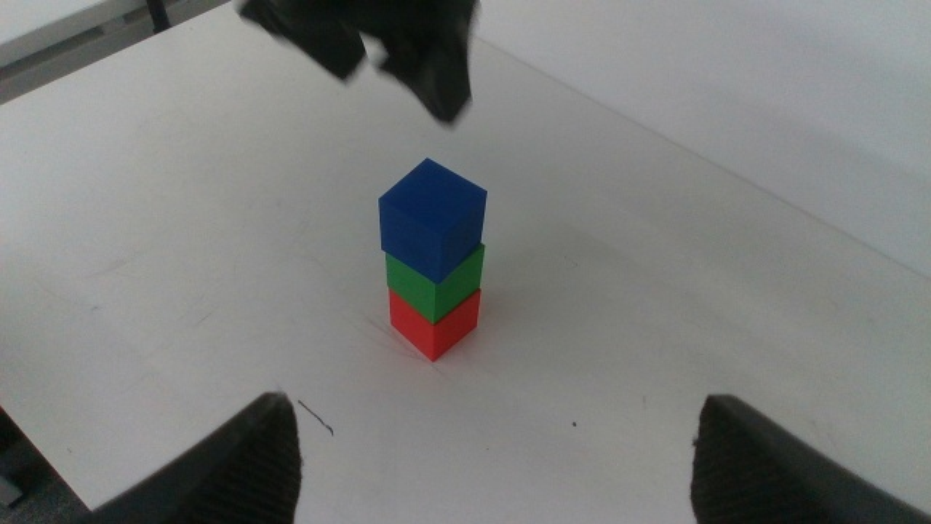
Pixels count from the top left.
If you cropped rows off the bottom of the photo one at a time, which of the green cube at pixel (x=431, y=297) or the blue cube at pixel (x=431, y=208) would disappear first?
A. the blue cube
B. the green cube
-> B.
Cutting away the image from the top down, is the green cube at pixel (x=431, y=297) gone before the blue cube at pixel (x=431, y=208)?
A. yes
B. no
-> B.
